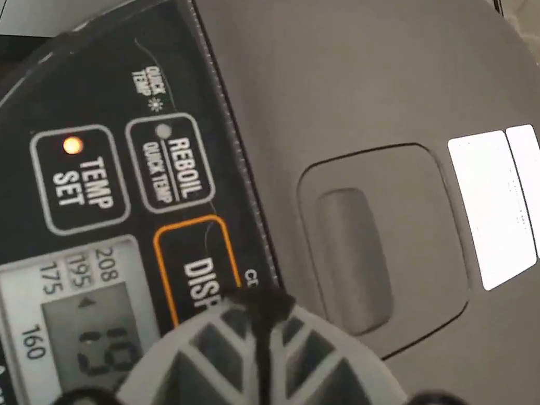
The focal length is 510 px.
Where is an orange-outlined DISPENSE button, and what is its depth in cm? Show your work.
Location: (194, 253)
Edge pixels: (161, 278), (234, 258)
Span in the image = √((234 - 161)² + (278 - 258)²) = 76 px
Physical span ≈ 1.8 cm
Distance from the camera = focal length · physical span / span in the image = 510 · 1.8 / 76 = 12.1 cm
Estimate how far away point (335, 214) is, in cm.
13.8
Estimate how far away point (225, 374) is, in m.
0.082
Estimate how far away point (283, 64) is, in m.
0.144
